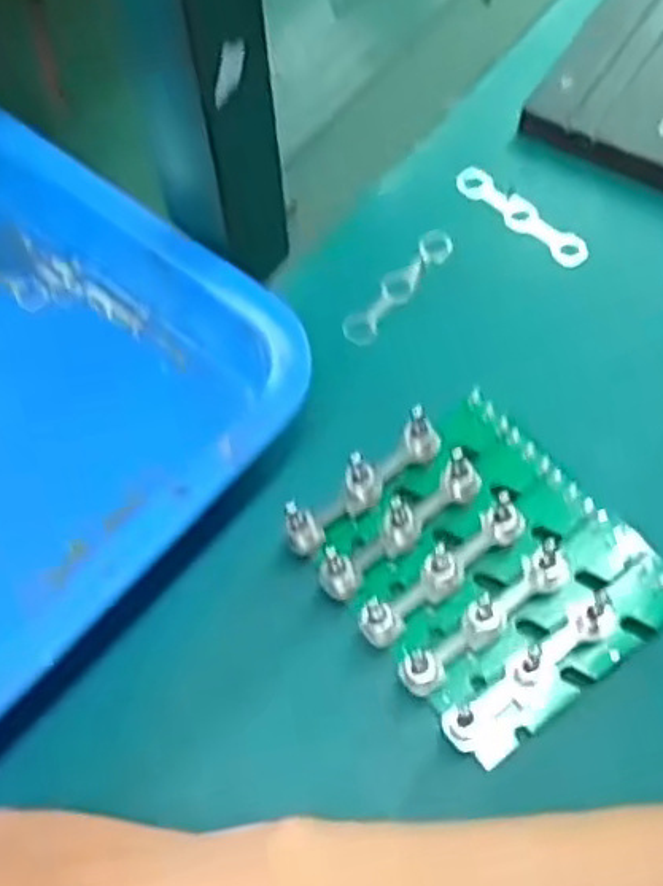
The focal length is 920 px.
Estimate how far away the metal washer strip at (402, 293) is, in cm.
46.1
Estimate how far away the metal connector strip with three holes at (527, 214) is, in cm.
47.5
